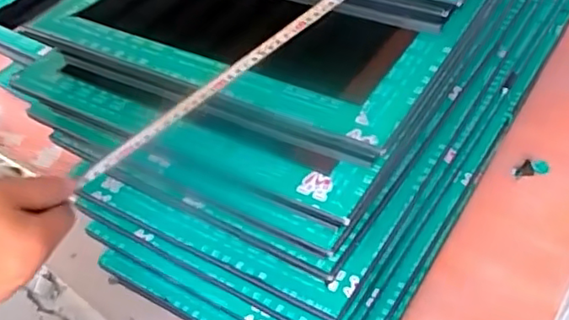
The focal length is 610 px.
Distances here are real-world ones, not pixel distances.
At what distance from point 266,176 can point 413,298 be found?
0.55 m

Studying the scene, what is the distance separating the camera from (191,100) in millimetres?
521

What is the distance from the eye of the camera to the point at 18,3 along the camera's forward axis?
5.232ft

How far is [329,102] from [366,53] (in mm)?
810

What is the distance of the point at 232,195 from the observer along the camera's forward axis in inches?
26.94

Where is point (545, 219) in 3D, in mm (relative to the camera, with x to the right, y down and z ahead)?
(509, 117, 1174)

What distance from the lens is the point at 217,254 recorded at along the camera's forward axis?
80.0 cm

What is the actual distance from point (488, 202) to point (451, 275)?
0.621 ft

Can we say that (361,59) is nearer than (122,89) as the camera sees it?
No

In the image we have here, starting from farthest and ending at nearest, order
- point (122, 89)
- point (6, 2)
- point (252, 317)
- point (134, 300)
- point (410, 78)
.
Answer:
point (6, 2) > point (134, 300) > point (252, 317) > point (122, 89) > point (410, 78)

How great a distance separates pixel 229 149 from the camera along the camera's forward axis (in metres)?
0.64

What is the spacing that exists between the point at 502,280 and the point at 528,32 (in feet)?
1.59

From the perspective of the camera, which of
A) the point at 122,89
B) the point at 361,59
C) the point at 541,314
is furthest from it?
the point at 361,59

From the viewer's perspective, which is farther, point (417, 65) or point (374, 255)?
point (374, 255)

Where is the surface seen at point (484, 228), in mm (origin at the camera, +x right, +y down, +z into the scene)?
(388, 133, 1170)

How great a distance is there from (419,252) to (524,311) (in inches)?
9.00

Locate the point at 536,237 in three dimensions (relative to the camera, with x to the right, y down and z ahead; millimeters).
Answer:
(482, 149, 1150)

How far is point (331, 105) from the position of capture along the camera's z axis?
0.59 m

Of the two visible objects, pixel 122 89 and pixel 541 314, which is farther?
pixel 541 314

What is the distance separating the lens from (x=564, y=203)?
1196 millimetres

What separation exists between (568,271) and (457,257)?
19.8cm

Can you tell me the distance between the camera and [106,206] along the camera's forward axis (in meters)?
0.90

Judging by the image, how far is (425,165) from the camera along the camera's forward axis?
33.95 inches
